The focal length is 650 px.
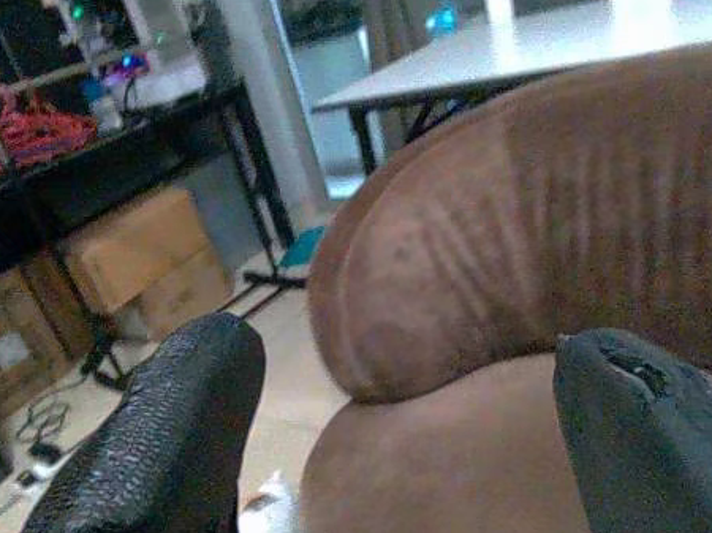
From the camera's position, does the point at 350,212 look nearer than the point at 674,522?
No

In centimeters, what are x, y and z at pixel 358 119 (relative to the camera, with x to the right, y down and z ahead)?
(0.4, -28.3, 126.8)

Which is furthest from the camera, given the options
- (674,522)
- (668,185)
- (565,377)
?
(668,185)

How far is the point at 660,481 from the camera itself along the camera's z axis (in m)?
0.07

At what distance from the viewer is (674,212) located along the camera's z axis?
77.8 centimetres

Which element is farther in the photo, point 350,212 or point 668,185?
point 350,212

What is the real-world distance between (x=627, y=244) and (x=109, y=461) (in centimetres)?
84.1

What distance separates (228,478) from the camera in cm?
8.2

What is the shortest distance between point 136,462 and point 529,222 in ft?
2.83

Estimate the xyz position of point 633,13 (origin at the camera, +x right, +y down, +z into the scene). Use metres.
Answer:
(0.513, -0.467, 1.213)

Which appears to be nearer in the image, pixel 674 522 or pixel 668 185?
pixel 674 522

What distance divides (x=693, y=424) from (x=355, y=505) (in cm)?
72.2

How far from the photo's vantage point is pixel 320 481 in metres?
0.82

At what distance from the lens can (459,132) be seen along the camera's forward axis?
3.063 ft

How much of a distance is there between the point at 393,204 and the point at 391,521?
1.377 ft

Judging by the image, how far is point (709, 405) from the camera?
0.07 meters

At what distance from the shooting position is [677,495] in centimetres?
6.6

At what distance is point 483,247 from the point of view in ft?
2.95

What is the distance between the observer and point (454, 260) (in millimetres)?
899

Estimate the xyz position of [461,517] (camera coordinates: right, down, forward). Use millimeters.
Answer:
(110, 264, 662)

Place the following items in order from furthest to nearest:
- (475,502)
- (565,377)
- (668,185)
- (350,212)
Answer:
(350,212) > (668,185) > (475,502) > (565,377)

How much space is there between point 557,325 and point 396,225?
0.27 meters

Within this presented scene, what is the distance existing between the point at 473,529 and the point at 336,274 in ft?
1.25
